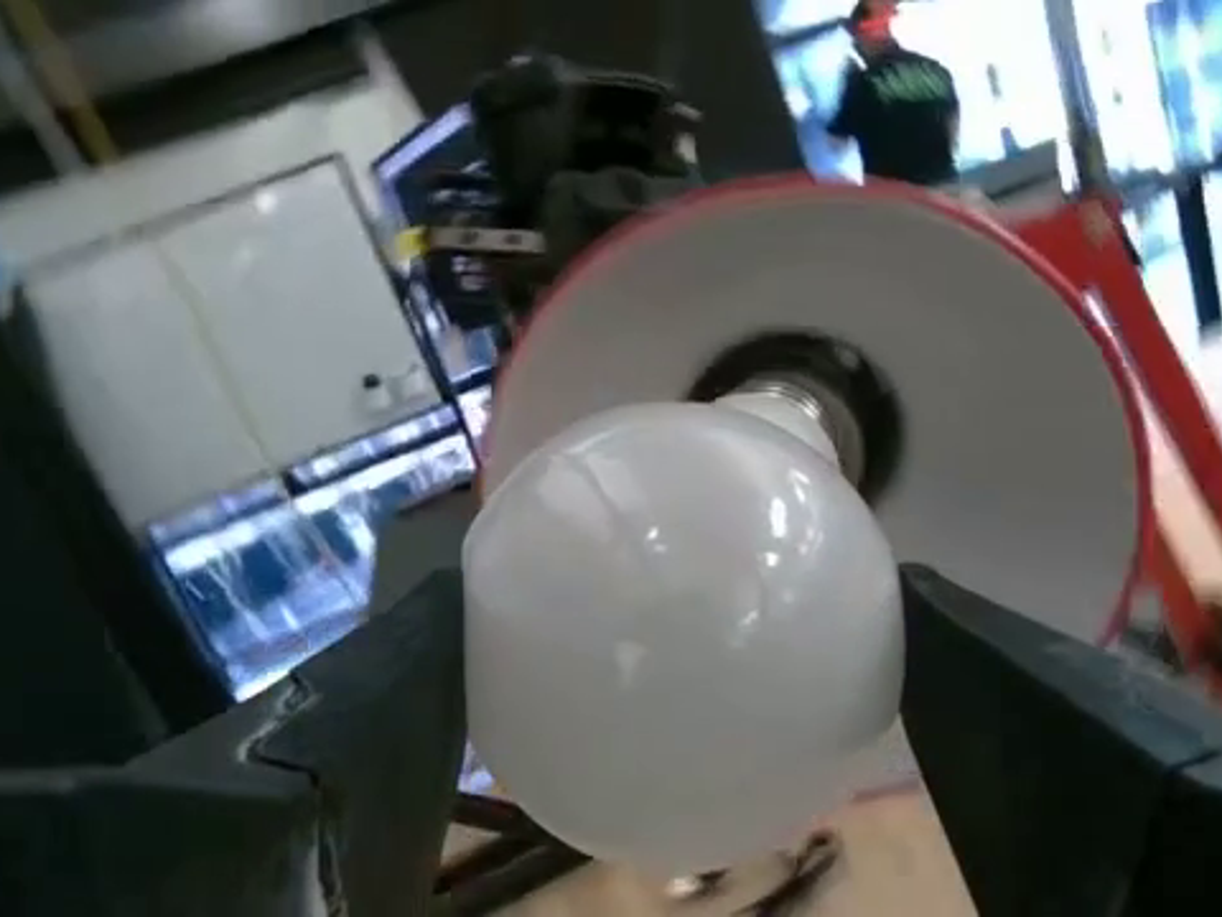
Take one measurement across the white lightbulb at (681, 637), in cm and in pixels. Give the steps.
Actual size ≈ 5.6 cm
Opposite edges: (657, 406), (706, 867)
Apparent size = √((706 − 657)² + (867 − 406)²) = 464 px
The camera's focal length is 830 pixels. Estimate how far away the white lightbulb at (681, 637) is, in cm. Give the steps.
Distance = focal length × actual size ÷ apparent size = 830 × 5.6 ÷ 464 = 10.0 cm
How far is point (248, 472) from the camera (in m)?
2.963
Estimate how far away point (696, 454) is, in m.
0.100
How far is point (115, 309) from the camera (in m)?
2.798
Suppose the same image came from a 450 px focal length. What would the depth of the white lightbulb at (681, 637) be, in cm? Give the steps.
Distance = focal length × actual size ÷ apparent size = 450 × 5.6 ÷ 464 = 5.4 cm
